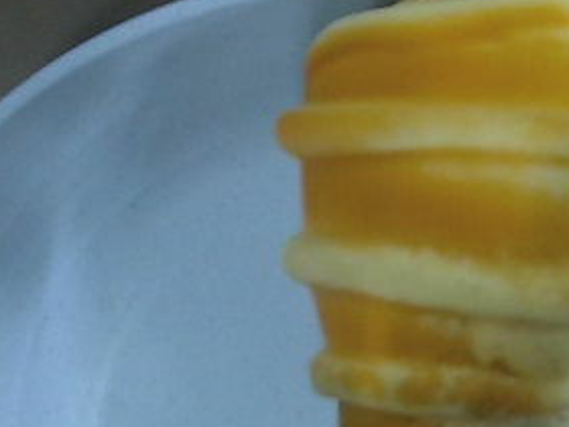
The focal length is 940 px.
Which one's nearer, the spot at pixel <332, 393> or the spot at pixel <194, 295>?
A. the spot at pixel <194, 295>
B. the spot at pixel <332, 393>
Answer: B
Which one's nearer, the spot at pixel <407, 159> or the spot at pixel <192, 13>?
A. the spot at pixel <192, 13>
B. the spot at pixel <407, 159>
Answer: B
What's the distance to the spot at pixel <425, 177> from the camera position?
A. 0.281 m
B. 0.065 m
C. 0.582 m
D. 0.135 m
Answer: D
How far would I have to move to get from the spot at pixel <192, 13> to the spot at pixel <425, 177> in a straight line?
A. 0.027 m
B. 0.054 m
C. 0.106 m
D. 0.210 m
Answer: B
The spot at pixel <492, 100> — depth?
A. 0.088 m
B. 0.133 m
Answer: B
